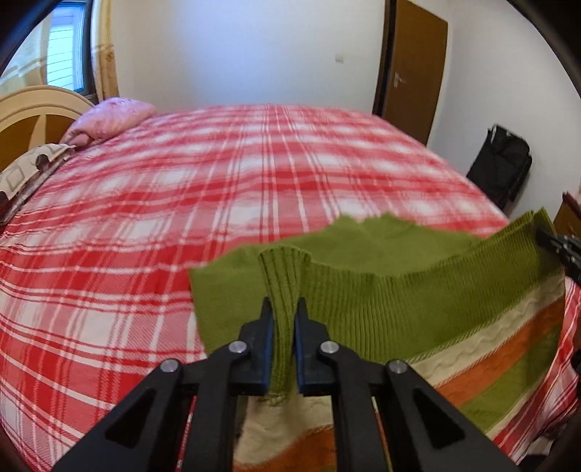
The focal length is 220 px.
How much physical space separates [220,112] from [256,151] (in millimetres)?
653

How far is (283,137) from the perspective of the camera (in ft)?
1.852

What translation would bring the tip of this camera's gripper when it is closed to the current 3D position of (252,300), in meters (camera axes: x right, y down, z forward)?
(-0.027, 0.010, 0.052)

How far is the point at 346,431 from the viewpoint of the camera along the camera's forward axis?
39 millimetres

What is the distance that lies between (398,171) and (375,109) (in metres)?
2.016

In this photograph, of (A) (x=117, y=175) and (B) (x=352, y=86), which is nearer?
(A) (x=117, y=175)

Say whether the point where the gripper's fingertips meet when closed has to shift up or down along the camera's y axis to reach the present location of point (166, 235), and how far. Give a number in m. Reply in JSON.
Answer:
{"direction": "up", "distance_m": 0.050}

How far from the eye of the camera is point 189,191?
0.351 m

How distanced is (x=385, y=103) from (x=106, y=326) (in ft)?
8.250

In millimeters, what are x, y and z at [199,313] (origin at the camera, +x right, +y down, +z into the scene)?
(-74, 58, 179)

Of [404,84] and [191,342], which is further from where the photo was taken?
[404,84]

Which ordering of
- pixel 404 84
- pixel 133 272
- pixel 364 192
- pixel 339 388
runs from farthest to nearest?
pixel 404 84 → pixel 364 192 → pixel 133 272 → pixel 339 388

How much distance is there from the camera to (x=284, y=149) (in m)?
0.480

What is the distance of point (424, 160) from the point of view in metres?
0.562

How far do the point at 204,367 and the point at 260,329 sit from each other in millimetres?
29

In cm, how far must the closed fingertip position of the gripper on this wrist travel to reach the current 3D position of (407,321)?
10.0

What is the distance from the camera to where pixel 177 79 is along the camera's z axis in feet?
4.596

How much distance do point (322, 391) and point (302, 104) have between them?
7.423ft

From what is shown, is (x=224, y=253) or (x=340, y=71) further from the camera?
(x=340, y=71)

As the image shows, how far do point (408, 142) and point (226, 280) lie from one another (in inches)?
33.49

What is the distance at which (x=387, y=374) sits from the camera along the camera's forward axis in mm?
60

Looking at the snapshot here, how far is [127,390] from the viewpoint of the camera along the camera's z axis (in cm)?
12.3

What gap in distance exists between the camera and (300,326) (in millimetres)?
91

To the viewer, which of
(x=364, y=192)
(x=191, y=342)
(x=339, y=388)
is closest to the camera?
(x=339, y=388)

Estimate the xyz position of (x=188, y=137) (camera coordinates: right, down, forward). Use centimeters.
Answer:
(-29.5, -33.7, 57.9)

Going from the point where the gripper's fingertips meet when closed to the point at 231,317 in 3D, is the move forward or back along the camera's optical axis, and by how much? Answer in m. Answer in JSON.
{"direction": "forward", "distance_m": 0.042}

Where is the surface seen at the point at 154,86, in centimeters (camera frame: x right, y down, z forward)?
(-119.6, -148.1, 137.2)
